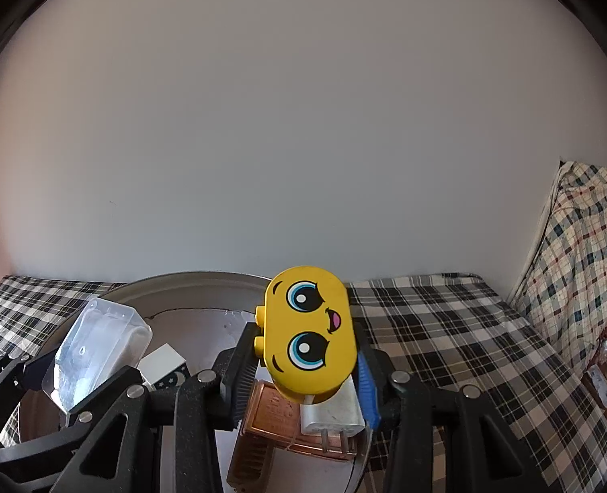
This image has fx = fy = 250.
Farther one, the surface at (345,399) or the surface at (219,165)? Tell me briefly. -> The surface at (219,165) is farther.
the depth at the surface at (474,171)? Tell me briefly. -> Estimated at 317mm.
Next, the distance between the surface at (474,171) and the surface at (219,165). Tell me briefly. -> Around 381mm, point to point.
Is the surface at (345,427) further back in the scene than the surface at (316,120)? -> Nope
Work out how far the surface at (499,168) is from the camera's viewpoint. Tell me briefly. -> Estimated at 315mm.
So how far away from us is the surface at (429,179) in this picture? Tell me briefly. -> Close to 319mm.
